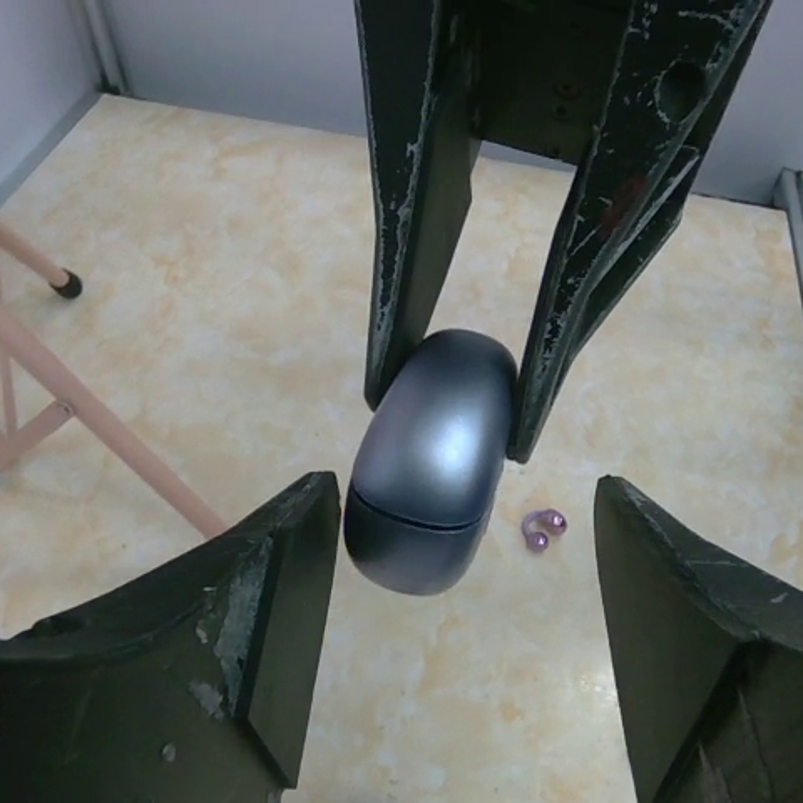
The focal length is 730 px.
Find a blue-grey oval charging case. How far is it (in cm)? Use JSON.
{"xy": [425, 472], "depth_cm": 13.0}
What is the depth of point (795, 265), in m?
0.665
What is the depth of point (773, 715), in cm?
6.1
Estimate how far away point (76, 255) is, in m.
0.599
